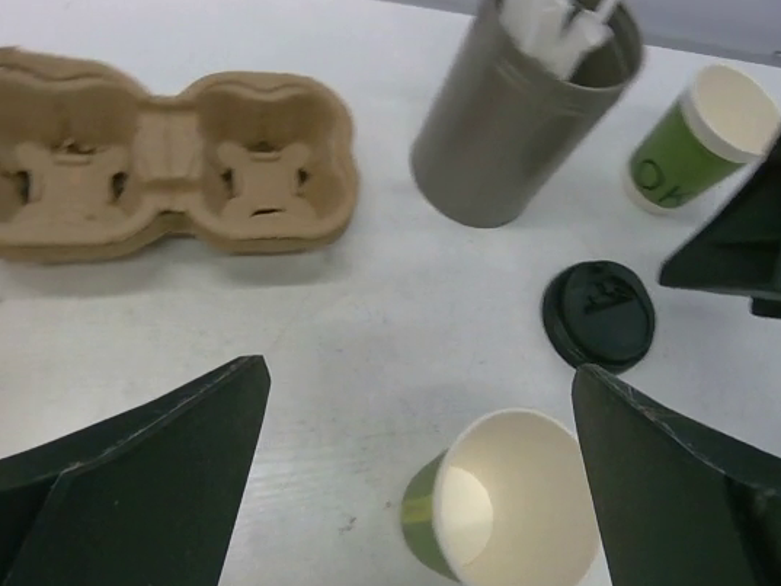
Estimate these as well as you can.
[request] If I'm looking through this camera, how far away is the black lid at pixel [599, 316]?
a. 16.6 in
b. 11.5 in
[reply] a.
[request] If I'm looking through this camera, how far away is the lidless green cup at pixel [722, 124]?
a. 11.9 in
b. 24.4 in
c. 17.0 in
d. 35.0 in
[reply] c.
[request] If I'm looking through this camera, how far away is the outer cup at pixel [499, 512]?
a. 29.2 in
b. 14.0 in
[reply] b.
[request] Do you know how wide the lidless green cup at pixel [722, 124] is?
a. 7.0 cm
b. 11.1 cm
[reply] a.
